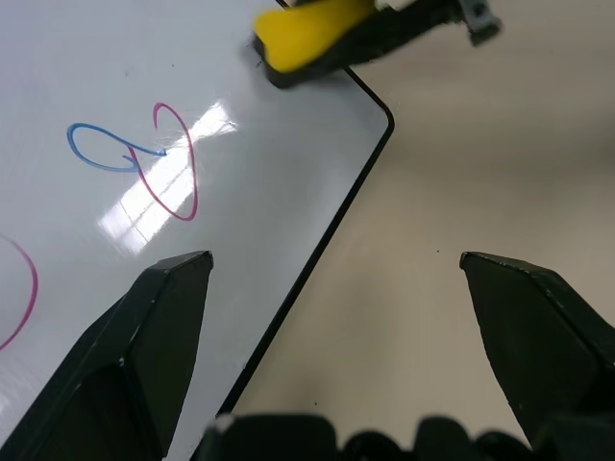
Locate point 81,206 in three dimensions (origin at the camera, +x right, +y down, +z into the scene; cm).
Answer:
(-8.6, -1.0, 14.3)

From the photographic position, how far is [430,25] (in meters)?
0.177

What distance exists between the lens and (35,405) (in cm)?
5.7

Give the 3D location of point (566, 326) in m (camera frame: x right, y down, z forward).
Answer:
(0.045, 0.016, 0.065)

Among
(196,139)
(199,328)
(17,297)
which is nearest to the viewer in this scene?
(199,328)

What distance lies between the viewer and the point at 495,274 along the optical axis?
0.088 metres

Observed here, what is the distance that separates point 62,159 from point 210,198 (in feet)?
0.194

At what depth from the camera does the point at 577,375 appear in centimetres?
6.3

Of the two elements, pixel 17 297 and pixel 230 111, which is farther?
pixel 230 111

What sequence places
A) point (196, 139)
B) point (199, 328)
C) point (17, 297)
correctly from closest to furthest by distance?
point (199, 328) < point (17, 297) < point (196, 139)

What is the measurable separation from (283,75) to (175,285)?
15.1 centimetres

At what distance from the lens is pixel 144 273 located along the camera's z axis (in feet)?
0.258

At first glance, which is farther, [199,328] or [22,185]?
[22,185]

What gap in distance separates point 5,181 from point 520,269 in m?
0.161

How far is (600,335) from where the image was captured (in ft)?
0.204

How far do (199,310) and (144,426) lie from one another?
0.104 feet

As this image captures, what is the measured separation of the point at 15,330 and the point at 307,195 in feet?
0.442

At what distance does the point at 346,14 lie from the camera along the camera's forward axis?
0.626 feet

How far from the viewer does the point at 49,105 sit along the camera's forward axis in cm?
14.3

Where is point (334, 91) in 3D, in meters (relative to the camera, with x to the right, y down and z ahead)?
(0.016, -0.082, 0.221)

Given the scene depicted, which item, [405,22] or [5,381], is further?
[405,22]

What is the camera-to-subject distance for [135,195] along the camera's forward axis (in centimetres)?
15.6

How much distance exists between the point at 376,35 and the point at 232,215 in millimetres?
110
